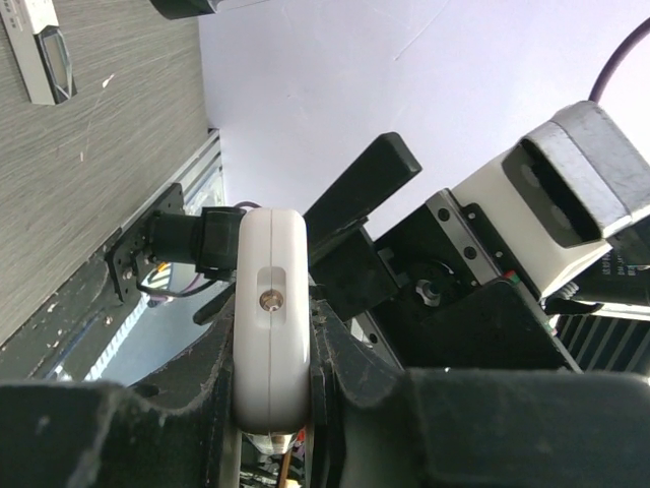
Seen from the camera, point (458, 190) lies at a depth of 19.7cm.
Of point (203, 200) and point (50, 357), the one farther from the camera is point (203, 200).
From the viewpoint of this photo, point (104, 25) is 41.3cm away.
